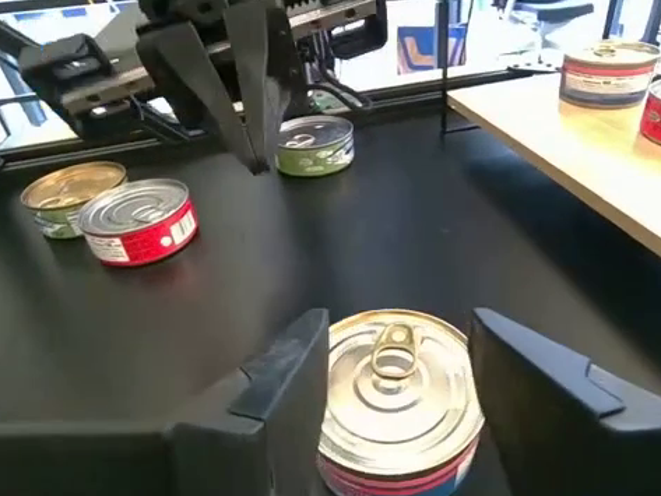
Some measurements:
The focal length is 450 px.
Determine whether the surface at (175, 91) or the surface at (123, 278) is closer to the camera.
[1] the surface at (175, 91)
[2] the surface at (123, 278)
[1] the surface at (175, 91)
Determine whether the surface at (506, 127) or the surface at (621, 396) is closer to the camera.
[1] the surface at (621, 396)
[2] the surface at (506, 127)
[1] the surface at (621, 396)
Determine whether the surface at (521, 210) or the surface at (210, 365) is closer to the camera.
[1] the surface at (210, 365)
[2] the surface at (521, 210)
[1] the surface at (210, 365)
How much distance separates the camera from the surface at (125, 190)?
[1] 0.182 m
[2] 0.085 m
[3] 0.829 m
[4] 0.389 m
[4] 0.389 m
